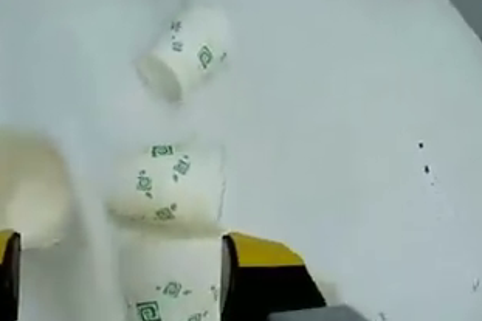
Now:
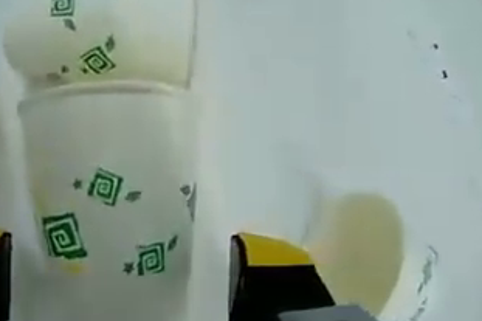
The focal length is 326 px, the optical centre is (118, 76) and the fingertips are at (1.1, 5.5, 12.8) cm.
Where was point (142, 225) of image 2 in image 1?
[191, 306]
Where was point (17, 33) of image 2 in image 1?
[116, 199]
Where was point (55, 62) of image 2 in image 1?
[137, 213]
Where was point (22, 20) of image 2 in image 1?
[118, 192]
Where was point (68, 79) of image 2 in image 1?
[145, 223]
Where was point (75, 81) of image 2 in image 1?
[148, 223]
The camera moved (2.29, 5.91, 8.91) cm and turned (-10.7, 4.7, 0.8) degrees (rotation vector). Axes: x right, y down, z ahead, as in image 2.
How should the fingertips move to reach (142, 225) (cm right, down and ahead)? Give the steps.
Match in image 1: (191, 306)
Lens distortion: too large to triangulate
Depth by eye ≈ 9.6 cm
Right of the camera ≈ 0.8 cm
Down from the camera ≈ 4.7 cm
From the fingertips = (right, down, depth) - fingertips = (0.8, 4.7, 9.6) - (1.1, 5.5, 12.8) = (-0.3, -0.8, -3.2) cm
Would closing now pinch that exact spot? maybe
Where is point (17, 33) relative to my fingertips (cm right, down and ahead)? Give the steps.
Match in image 1: (116, 199)
Lens distortion: too large to triangulate
Depth by eye ≈ 13.8 cm
Right of the camera = (x - centre x) × depth / focal length = (17 - 118) × 13.8 / 326 = -4.3 cm
Down from the camera = (y - centre y) × depth / focal length = (33 - 76) × 13.8 / 326 = -1.8 cm
From the fingertips = (right, down, depth) - fingertips = (-4.3, -1.8, 13.8) - (1.1, 5.5, 12.8) = (-5.4, -7.3, 1.0) cm
Would closing now pinch that exact spot? no
